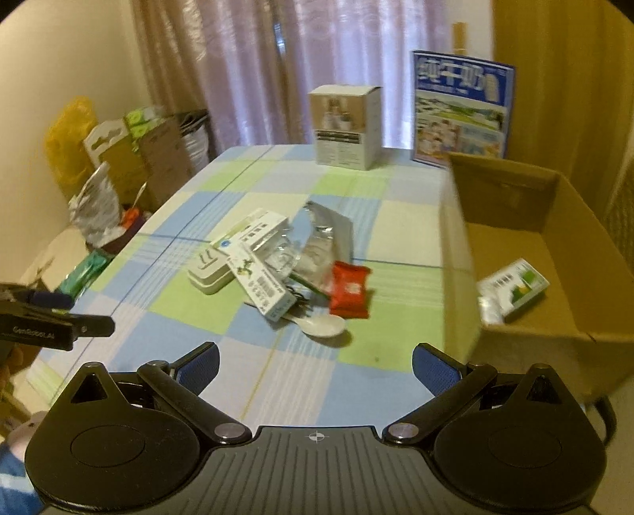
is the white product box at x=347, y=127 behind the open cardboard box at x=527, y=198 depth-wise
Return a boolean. True
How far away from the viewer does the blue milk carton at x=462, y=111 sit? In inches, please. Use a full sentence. In this image, the depth of the blue milk carton at x=462, y=111 is roughly 19.3 in.
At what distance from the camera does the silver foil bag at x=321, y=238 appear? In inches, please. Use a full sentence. The range from the camera to the silver foil bag at x=321, y=238 is 14.7 in.
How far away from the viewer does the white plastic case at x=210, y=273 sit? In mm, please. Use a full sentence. The white plastic case at x=210, y=273 is at a depth of 391 mm.
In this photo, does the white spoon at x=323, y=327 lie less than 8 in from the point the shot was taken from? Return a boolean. False
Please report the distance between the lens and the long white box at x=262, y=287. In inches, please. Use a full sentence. Relative to the camera, the long white box at x=262, y=287 sits at a depth of 13.7 in.
